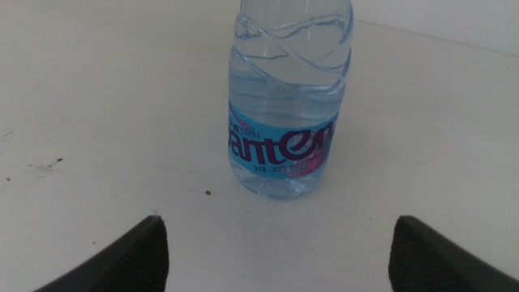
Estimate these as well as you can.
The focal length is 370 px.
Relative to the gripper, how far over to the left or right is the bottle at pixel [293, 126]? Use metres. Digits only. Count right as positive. 0.012
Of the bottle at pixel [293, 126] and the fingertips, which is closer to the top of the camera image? the bottle at pixel [293, 126]
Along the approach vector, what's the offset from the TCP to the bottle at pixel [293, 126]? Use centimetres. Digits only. 8.3
